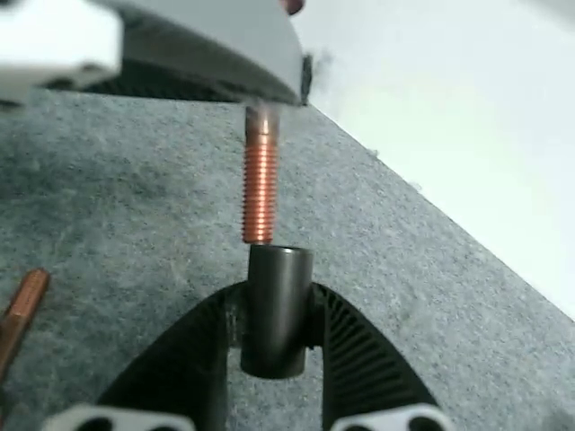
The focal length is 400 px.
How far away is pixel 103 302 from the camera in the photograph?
19.0 cm

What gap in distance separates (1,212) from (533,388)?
0.35 metres

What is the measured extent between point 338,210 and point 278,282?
0.789 ft

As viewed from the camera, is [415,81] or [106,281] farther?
[415,81]

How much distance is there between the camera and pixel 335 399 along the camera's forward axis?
0.272ft

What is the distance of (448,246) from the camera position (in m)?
0.39

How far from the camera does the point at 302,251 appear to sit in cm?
11.4

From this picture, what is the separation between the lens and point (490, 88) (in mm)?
390

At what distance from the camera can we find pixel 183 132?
32.8cm

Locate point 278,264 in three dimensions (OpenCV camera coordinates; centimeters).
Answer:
(-0.5, 1.3, 11.1)

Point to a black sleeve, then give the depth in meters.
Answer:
(276,308), 0.111 meters

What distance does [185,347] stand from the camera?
0.09 meters

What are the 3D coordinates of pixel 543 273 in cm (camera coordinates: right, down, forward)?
(24.0, 5.7, 39.9)

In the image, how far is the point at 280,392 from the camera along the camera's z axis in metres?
0.20

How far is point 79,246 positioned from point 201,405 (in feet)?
0.52

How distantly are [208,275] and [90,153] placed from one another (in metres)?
0.12

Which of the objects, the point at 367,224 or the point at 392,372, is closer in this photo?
the point at 392,372

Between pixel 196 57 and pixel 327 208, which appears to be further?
pixel 327 208
